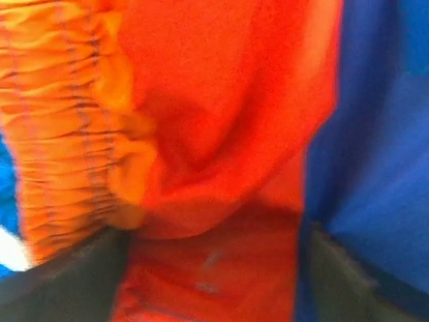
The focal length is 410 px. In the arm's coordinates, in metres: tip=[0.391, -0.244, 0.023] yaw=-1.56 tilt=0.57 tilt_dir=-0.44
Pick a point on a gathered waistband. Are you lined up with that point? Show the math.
Gathered waistband: at (55, 88)
Going straight down, the gripper lands at: (213, 229)
Offset right in the image ~ -0.046 m
Offset up in the image ~ 0.055 m
Image right, in the arm's axes = (cos(yaw), sin(yaw)) = (cos(-1.56), sin(-1.56)) = (0.011, -1.000)
Image up, in the arm's axes = (-sin(yaw), cos(yaw)) = (1.000, 0.011)
Move = offset right * image right + offset up * image up = -0.046 * (0.011, -1.000) + 0.055 * (1.000, 0.011) = (0.054, 0.047) m
Target = tip + move = (0.391, -0.244) + (0.054, 0.047) = (0.445, -0.197) m
Length of the move = sqrt(0.054**2 + 0.047**2) = 0.072 m
Lined up (within 0.02 m)? 0.072 >= 0.02, so no
